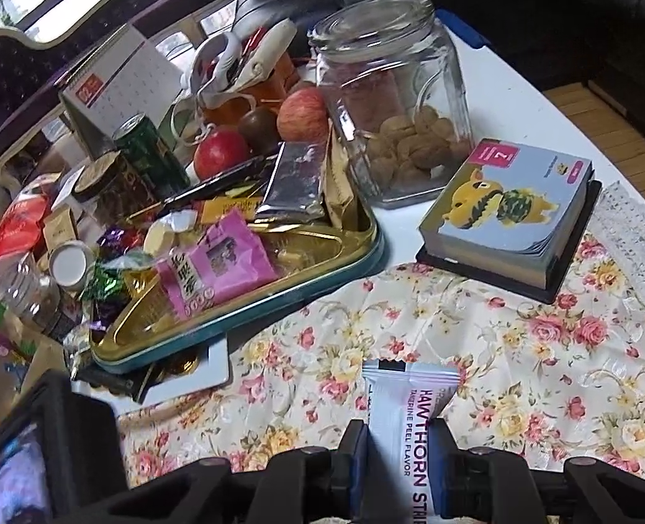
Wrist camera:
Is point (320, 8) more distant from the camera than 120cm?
Nope.
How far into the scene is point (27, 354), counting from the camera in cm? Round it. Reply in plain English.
That's 47cm.
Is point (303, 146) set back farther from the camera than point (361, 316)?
Yep.
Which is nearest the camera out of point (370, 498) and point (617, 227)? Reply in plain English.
It looks like point (370, 498) is nearer.
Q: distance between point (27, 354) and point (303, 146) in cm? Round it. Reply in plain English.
Estimated: 41cm.
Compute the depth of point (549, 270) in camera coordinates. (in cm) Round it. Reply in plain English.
33cm from the camera.
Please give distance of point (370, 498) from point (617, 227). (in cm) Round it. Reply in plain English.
I get 34cm.
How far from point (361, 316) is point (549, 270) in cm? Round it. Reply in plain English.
Roughly 16cm in a straight line.
